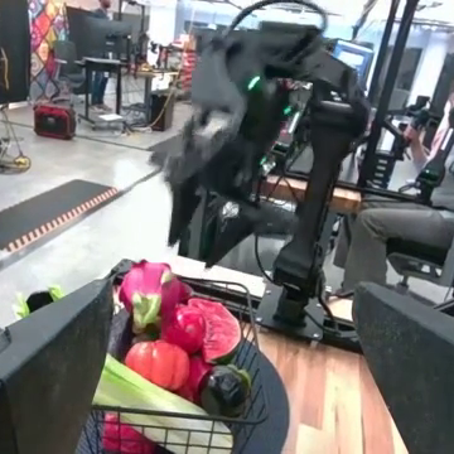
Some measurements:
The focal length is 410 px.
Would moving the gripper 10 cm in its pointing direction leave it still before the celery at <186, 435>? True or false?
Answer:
true
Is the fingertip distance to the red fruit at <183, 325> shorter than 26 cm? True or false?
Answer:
false
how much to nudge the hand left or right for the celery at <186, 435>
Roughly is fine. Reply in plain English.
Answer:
Estimate: 3 cm left.
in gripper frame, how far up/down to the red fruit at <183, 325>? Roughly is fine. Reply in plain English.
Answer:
Go 24 cm down.
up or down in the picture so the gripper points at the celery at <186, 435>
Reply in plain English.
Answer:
Go down.
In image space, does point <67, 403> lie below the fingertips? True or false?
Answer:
True.
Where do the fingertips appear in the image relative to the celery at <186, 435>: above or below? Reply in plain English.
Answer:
In the image, the fingertips are above the celery at <186, 435>.
